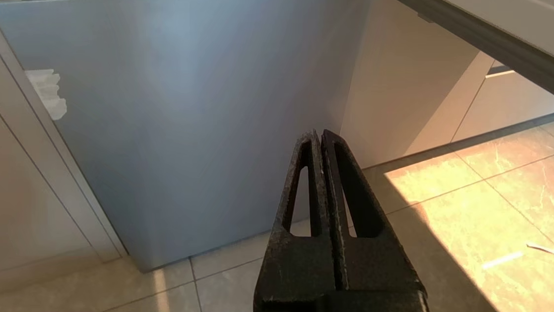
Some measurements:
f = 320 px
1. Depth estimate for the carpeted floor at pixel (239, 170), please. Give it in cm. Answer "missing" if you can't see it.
missing
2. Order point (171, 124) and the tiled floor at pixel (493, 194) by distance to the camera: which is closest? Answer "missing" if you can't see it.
Point (171, 124)
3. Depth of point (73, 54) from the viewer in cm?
51.8 cm
